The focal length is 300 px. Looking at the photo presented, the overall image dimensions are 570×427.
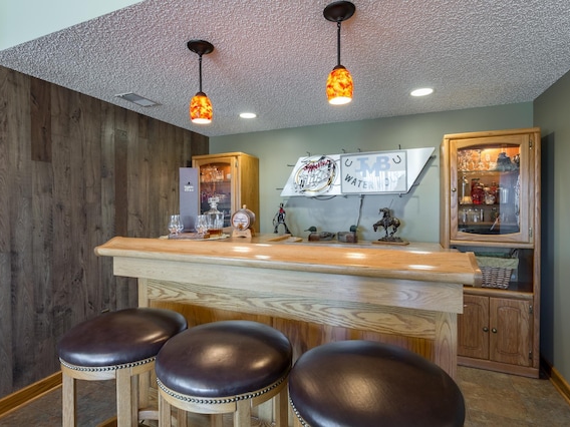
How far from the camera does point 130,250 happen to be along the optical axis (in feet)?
5.09

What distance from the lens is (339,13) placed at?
4.87 ft

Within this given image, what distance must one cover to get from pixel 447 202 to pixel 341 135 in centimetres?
136

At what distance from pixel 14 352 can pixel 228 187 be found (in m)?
2.40

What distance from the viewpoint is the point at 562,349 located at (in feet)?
7.52

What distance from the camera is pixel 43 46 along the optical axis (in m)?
1.80

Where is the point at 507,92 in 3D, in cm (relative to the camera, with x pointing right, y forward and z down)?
(192, 262, -105)

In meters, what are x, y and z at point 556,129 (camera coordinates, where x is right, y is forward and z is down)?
(2.14, 2.40, -0.66)

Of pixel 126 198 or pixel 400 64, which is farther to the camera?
pixel 126 198

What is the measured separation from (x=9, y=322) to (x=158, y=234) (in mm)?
1486

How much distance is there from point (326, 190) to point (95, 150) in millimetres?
2338

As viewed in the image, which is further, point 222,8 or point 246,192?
point 246,192

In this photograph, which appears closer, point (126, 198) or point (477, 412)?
point (477, 412)

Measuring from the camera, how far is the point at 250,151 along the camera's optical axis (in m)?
3.96

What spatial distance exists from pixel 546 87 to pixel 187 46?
9.29 feet

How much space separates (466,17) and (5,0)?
104 inches

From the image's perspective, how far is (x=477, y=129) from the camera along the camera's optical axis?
3006mm

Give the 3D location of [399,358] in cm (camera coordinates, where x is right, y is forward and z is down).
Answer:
(36, 94, 45)

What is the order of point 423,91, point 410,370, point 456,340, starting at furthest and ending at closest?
point 423,91 → point 456,340 → point 410,370

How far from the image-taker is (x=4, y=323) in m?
2.03

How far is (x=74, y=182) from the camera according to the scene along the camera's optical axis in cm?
248

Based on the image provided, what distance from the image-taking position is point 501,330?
2540mm

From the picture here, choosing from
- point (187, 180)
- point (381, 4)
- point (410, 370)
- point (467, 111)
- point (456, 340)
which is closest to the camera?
point (410, 370)
